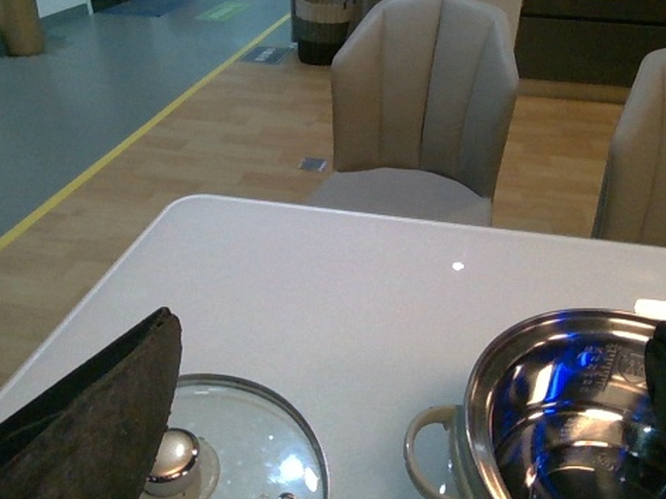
Operator: In the end effector's frame, what is the left/right and up/down move toward the pot at (x=571, y=431)? Give it in inches. Round it. Return JSON. Use signs: + is right and up.
Robot: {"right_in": 6, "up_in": -11}
Operator: Tell me whether the jaws would still fall short of the pot at (x=571, y=431) once pushed 10 in along their axis. Return JSON.
Robot: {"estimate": false}
